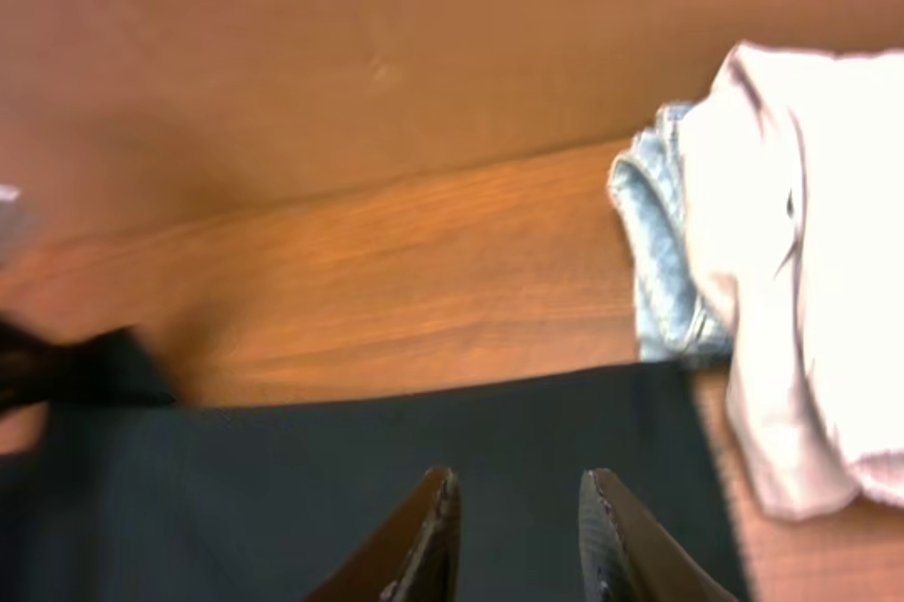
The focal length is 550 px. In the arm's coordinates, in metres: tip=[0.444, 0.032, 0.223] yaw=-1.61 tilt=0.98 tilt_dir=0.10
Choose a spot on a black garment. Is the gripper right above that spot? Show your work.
Black garment: at (190, 504)
Going straight down, the gripper lands at: (603, 579)
Error right in the image: about -0.276 m
Error up in the image: about 0.045 m
Image right, in the arm's axes = (cos(yaw), sin(yaw)) = (cos(-1.61), sin(-1.61)) = (-0.039, -0.999)
Image up, in the arm's axes = (-sin(yaw), cos(yaw)) = (0.999, -0.039)
Move = error right * image right + error up * image up = -0.276 * (-0.039, -0.999) + 0.045 * (0.999, -0.039) = (0.056, 0.274) m
Goal = tip + move = (0.444, 0.032) + (0.056, 0.274) = (0.500, 0.306) m
Distance to move = sqrt(0.056^2 + 0.274^2) = 0.280 m
Lined up (within 0.02 m)? 0.280 >= 0.02, so no
